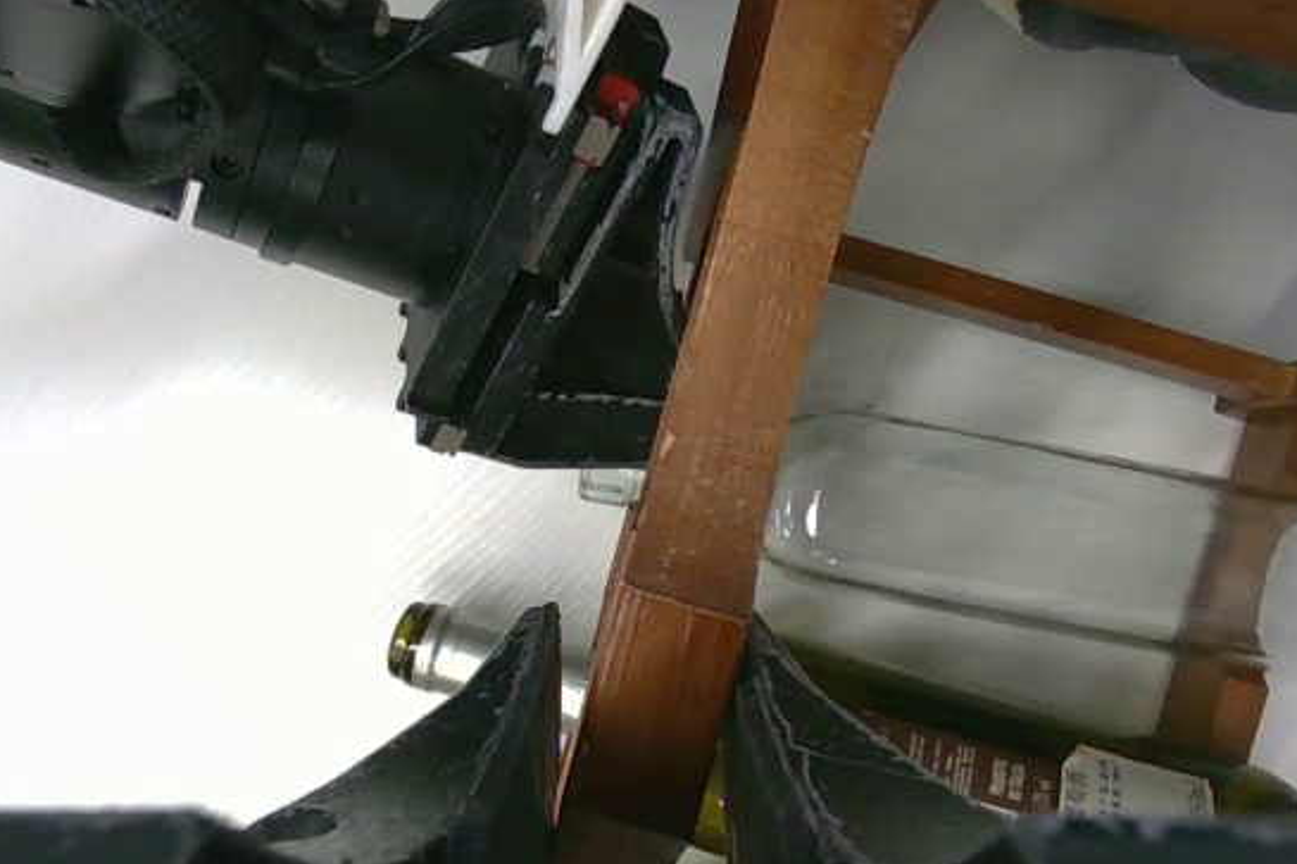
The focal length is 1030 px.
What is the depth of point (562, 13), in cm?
20.2
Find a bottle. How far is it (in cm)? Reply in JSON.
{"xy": [988, 527], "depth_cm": 36.9}
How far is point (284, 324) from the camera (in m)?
0.369
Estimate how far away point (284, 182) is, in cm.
21.1
